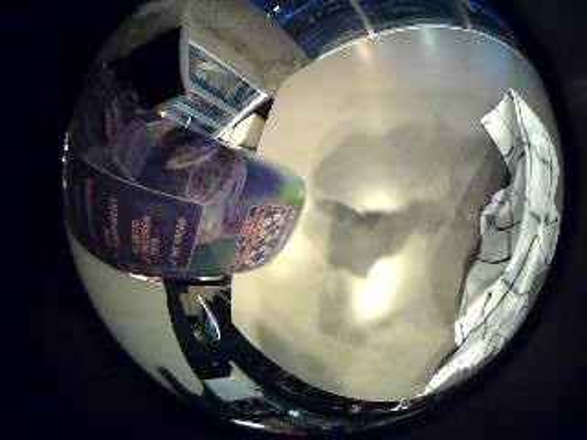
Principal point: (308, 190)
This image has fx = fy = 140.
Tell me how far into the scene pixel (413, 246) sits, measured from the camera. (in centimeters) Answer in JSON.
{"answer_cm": 13.1}

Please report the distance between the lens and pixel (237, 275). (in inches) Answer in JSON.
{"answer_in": 11.5}

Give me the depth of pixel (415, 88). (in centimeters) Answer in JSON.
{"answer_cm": 18.2}

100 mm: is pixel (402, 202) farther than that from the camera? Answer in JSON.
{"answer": true}

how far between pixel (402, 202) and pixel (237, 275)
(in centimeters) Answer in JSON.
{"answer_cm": 40.7}

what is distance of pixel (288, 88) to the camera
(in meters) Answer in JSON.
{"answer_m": 0.462}

